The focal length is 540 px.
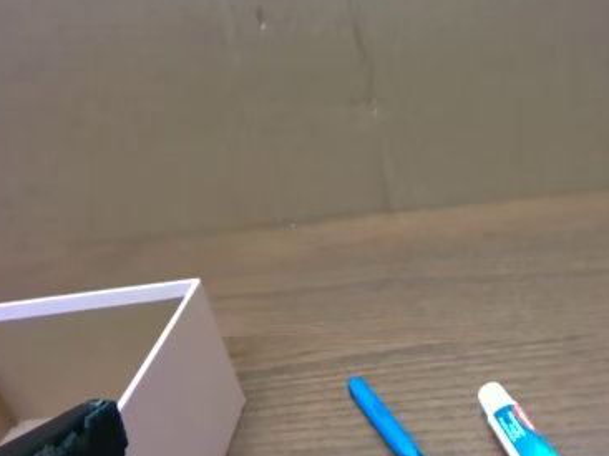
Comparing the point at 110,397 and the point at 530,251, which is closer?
the point at 110,397

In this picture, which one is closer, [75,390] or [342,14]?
[75,390]

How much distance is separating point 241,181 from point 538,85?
1.168ft

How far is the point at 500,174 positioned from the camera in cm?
58.5

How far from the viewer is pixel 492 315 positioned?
0.411 meters

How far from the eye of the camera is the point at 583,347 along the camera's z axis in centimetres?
35.4

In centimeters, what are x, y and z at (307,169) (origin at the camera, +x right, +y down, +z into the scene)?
(0.6, -6.8, 64.0)

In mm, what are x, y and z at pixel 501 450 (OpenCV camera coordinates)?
(114, 129, 297)

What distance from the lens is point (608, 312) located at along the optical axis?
1.244ft

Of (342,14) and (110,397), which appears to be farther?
(342,14)

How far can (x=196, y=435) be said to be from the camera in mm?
318

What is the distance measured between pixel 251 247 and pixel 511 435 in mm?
406

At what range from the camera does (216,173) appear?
0.670 m

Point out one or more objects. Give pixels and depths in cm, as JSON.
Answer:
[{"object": "razor", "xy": [399, 446], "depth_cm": 29.8}]

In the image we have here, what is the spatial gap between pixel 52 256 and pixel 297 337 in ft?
1.470

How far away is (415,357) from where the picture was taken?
39.0 centimetres

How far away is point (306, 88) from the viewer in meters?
0.597

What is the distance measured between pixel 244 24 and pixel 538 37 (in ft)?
0.996
